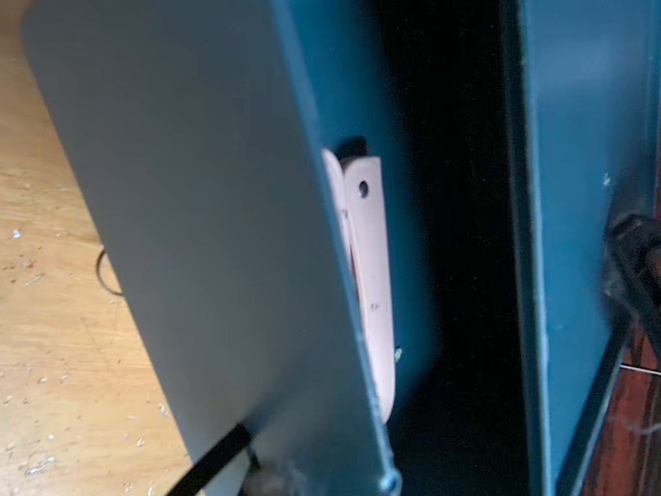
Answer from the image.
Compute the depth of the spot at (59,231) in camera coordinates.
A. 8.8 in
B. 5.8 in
A

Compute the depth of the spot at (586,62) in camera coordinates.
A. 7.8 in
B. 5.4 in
B

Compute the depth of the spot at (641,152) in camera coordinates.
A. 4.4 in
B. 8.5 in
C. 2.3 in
B

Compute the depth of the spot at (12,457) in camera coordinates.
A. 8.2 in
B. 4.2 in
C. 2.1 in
A

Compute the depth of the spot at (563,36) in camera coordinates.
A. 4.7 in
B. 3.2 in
A

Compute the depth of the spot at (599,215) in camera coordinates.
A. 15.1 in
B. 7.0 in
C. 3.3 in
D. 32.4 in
B

